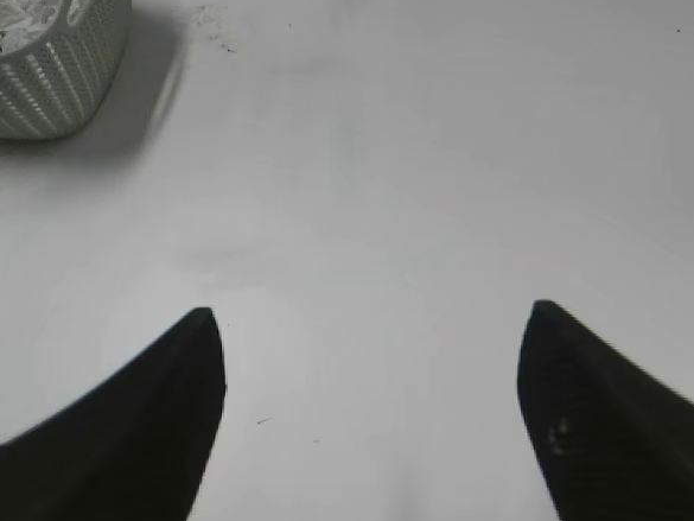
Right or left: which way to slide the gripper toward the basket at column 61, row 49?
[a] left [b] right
a
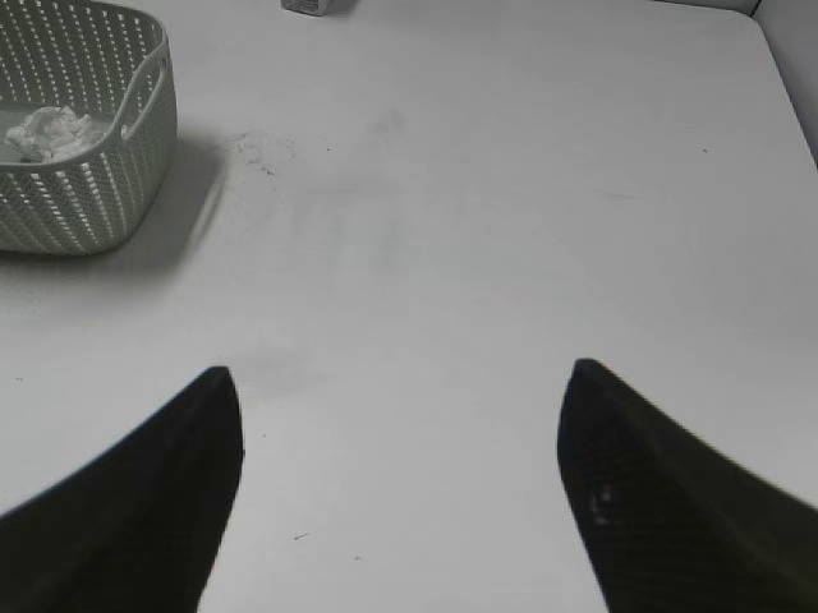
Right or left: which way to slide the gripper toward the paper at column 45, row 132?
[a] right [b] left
b
